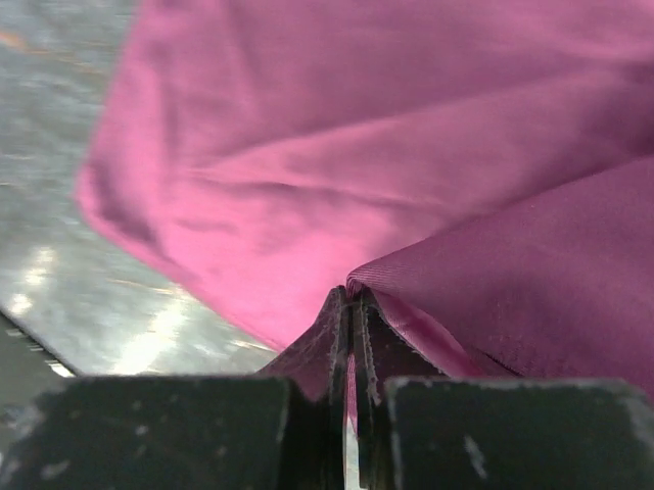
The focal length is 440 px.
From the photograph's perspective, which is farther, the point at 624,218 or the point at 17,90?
the point at 17,90

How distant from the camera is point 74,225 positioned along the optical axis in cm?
27.5

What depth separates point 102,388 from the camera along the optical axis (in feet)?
0.114

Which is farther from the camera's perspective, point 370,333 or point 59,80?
point 59,80

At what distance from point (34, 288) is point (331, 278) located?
20.5 cm

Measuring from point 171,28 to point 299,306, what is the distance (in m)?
0.155

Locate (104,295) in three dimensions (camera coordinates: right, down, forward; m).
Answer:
(-0.138, 0.032, 0.285)

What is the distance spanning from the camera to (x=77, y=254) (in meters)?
0.282

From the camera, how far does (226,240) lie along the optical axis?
247mm

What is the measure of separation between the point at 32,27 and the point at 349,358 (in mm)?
259

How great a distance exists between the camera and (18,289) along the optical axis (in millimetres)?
305

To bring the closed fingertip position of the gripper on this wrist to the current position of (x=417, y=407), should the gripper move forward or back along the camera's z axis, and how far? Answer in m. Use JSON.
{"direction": "back", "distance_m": 0.117}

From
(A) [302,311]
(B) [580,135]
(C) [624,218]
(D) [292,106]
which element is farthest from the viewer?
(A) [302,311]

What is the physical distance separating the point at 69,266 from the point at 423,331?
0.768ft

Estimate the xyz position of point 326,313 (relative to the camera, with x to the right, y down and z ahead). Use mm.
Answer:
(0, 18, 117)

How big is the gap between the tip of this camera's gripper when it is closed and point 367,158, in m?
0.086

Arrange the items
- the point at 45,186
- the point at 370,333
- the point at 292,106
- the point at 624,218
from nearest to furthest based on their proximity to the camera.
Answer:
1. the point at 370,333
2. the point at 624,218
3. the point at 292,106
4. the point at 45,186

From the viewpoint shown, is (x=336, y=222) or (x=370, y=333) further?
(x=336, y=222)

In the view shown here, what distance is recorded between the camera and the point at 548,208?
0.162 m

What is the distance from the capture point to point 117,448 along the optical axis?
3.2cm

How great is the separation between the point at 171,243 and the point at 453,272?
169mm

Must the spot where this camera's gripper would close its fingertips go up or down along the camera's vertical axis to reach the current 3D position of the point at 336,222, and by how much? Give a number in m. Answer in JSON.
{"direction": "up", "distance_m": 0.029}

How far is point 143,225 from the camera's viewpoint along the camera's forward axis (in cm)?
26.0

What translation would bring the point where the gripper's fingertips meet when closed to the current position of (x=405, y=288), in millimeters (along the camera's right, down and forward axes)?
(19, -2, 5)

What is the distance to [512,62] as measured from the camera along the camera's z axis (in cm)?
18.1

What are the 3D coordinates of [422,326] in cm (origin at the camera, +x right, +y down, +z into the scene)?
(3.5, 3.0, 16.0)

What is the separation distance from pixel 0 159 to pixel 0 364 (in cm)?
15.2
